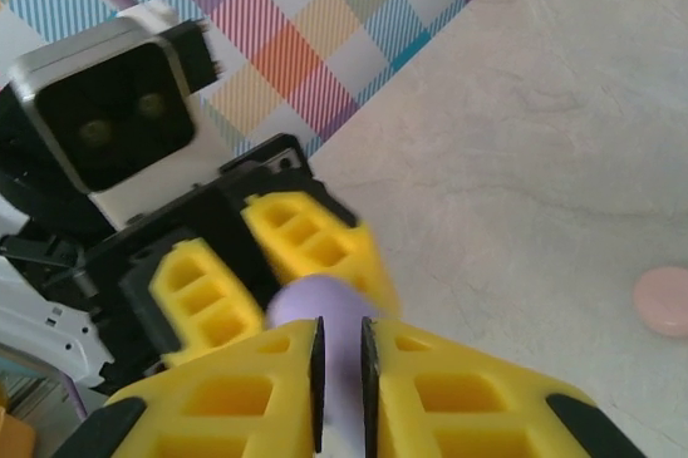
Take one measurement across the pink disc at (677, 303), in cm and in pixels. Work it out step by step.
True size ≈ 4.9 cm
Edges: (677, 266), (677, 338)
Size in pixels = 338 - 266 = 72 px
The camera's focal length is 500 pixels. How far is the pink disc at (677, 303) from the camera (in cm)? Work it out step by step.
Distance = focal length · true size / size in pixels = 500 · 4.9 / 72 = 34.0 cm
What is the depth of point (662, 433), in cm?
30.5
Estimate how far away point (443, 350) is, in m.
0.075
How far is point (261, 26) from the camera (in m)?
0.735
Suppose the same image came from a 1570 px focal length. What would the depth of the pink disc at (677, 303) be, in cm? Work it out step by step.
Distance = focal length · true size / size in pixels = 1570 · 4.9 / 72 = 106.8 cm
